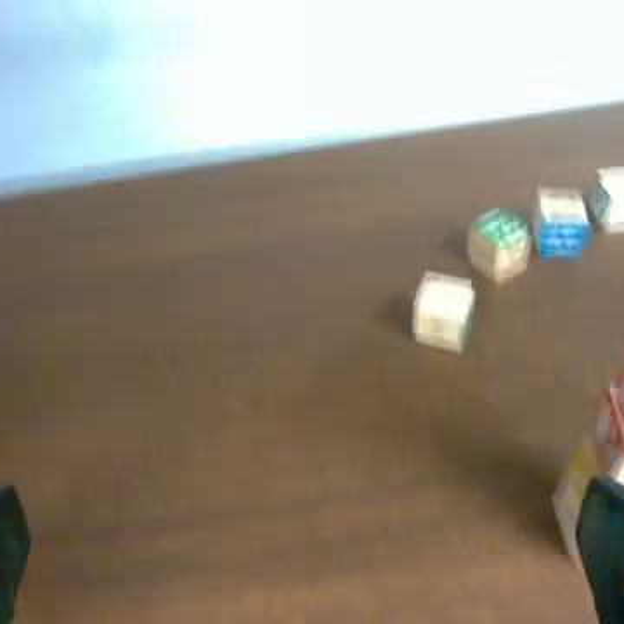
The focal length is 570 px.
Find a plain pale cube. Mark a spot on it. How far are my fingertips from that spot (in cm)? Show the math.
Where the fingertips would meet: at (300, 512), depth ≈ 9.5 cm
Plain pale cube: at (623, 200), depth ≈ 40.7 cm
Forward = object depth − fingertip depth = 40.7 − 9.5 = 31.2 cm
Right of the fingertips ≈ 23.1 cm
Down from the fingertips ≈ -11.6 cm
Distance = √(forward² + right² + down²) = √(31.2² + 23.1² + (-11.6)²) = 40.5 cm
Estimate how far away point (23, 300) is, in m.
0.451
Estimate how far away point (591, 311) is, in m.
0.373
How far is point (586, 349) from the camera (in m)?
0.351
